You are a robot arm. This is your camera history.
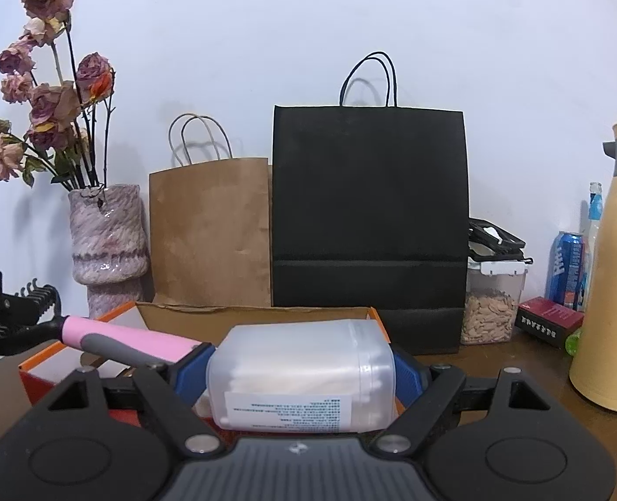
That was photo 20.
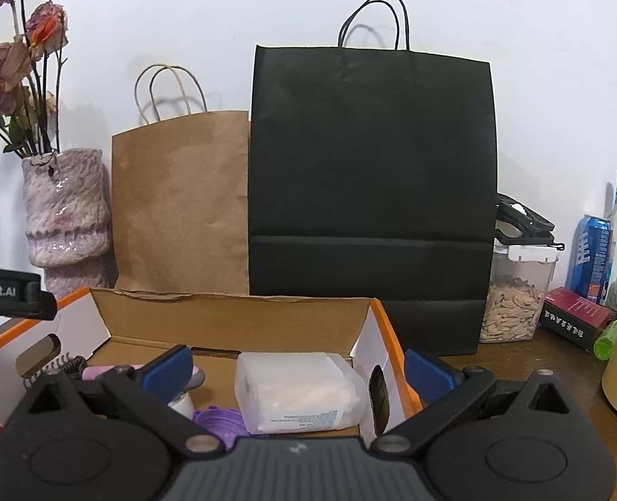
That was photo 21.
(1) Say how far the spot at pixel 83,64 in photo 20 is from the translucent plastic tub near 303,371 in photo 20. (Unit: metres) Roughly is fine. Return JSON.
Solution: {"estimate_m": 0.46}
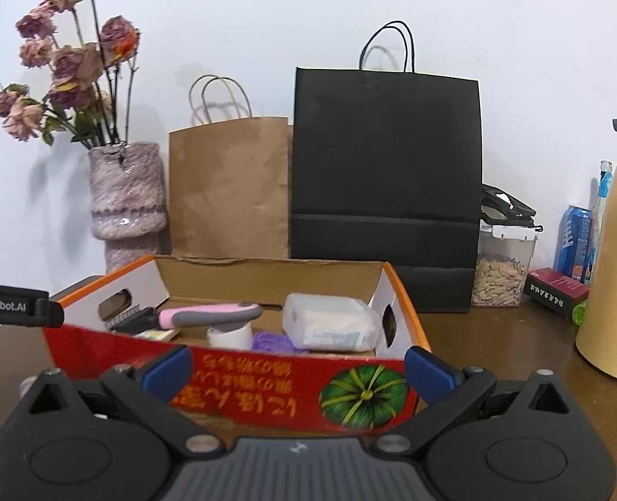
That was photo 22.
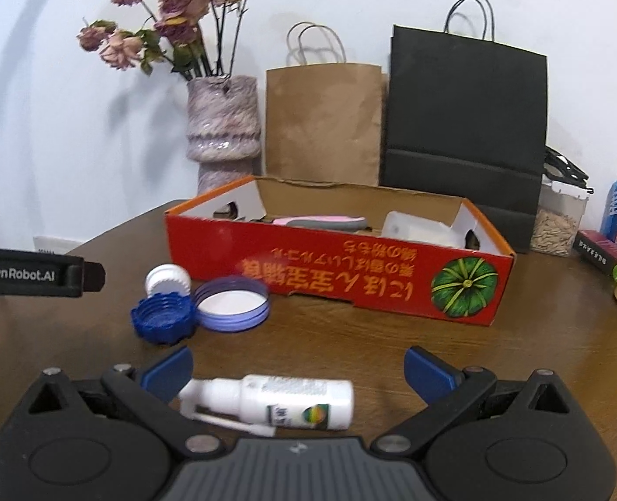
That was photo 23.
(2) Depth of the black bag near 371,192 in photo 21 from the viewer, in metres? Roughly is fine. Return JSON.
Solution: {"estimate_m": 0.31}
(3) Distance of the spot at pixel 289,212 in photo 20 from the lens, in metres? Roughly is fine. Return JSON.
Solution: {"estimate_m": 0.41}
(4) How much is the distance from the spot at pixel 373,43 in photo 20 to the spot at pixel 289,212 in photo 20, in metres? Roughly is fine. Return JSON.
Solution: {"estimate_m": 0.34}
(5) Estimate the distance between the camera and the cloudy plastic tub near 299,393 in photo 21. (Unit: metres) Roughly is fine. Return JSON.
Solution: {"estimate_m": 0.21}
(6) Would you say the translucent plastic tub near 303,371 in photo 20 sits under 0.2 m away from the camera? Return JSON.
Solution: {"estimate": true}
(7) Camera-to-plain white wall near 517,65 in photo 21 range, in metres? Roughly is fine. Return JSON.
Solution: {"estimate_m": 0.36}
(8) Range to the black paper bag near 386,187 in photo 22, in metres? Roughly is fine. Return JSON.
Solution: {"estimate_m": 0.41}
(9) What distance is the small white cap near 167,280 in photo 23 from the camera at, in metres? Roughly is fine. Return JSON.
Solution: {"estimate_m": 0.26}
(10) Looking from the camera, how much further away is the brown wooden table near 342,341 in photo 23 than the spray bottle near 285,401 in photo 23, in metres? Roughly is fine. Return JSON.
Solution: {"estimate_m": 0.09}
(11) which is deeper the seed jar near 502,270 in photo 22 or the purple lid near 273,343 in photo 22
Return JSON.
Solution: {"estimate": "seed jar"}
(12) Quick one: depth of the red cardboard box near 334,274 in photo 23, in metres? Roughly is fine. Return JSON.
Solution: {"estimate_m": 0.28}
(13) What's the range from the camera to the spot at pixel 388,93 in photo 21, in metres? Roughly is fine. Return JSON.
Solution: {"estimate_m": 0.29}
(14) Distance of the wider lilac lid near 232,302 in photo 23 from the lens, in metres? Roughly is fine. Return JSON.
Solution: {"estimate_m": 0.28}
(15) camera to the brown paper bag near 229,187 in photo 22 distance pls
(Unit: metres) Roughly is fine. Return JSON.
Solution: {"estimate_m": 0.47}
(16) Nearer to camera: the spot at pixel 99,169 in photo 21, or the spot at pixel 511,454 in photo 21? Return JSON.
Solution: {"estimate": "spot at pixel 511,454 in photo 21"}
